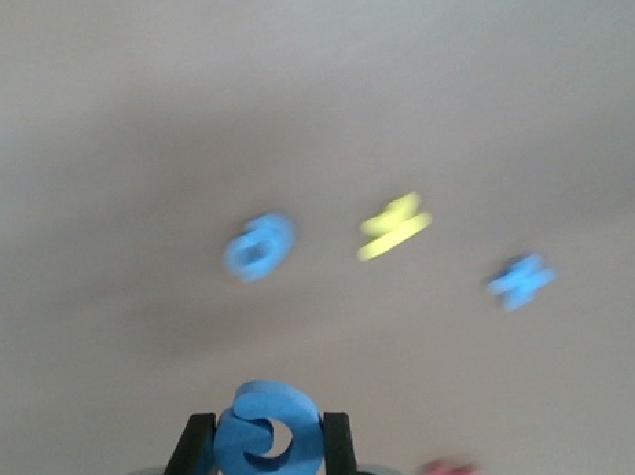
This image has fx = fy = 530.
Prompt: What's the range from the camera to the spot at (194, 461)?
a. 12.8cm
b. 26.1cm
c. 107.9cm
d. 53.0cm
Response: a. 12.8cm

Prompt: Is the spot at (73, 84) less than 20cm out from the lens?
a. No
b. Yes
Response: a. No

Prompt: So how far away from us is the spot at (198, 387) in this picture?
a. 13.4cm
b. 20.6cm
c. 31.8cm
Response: c. 31.8cm

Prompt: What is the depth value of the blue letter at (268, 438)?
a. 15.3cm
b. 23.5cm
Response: a. 15.3cm

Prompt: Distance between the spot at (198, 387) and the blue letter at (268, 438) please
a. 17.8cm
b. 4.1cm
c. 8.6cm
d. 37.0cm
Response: a. 17.8cm

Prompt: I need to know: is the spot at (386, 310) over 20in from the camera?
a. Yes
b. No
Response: b. No

